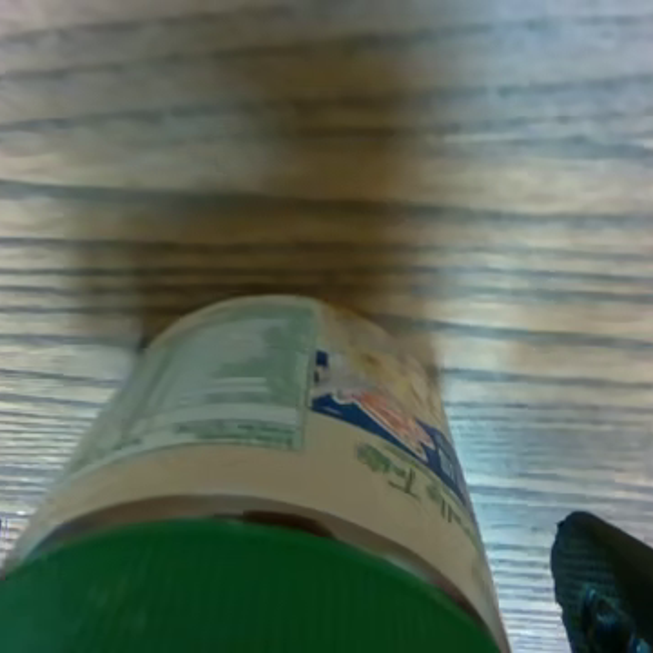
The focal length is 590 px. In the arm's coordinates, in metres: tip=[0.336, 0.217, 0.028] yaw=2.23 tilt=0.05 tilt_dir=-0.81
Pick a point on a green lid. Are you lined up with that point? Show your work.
Green lid: at (224, 594)
Where the gripper would land: (298, 421)
Gap right in the picture ≈ -0.003 m
Gap up in the picture ≈ 0.027 m (measured parallel to the ground, though from here the point appears below the landing spot)
Picture right, in the arm's axes = (cos(yaw), sin(yaw)) = (cos(2.23), sin(2.23)) = (-0.612, 0.790)
Picture up, in the arm's axes = (-sin(yaw), cos(yaw)) = (-0.790, -0.612)
Move = gap right * picture right + gap up * picture up = -0.003 * (-0.612, 0.790) + 0.027 * (-0.790, -0.612) = (-0.019, -0.019) m
Goal = tip + move = (0.336, 0.217) + (-0.019, -0.019) = (0.317, 0.198) m
Length of the move = sqrt((-0.019)^2 + (-0.019)^2) = 0.027 m
Lined up (within 0.02 m)? 0.027 >= 0.02, so no
